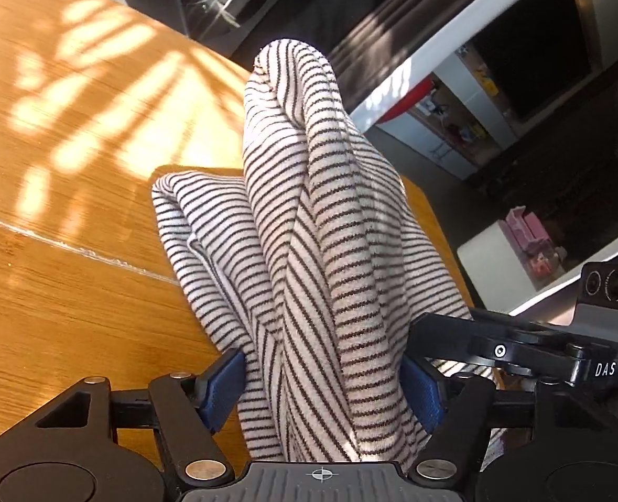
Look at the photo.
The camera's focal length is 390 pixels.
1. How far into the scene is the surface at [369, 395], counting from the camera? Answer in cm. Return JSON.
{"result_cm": 11.8}
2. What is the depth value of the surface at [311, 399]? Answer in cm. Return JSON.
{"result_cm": 12.3}
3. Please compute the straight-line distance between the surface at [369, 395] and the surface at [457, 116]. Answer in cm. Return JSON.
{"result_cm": 336.7}
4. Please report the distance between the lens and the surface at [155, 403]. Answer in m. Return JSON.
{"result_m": 0.085}
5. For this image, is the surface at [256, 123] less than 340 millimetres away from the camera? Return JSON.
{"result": true}
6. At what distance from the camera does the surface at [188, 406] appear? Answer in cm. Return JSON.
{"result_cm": 8.5}
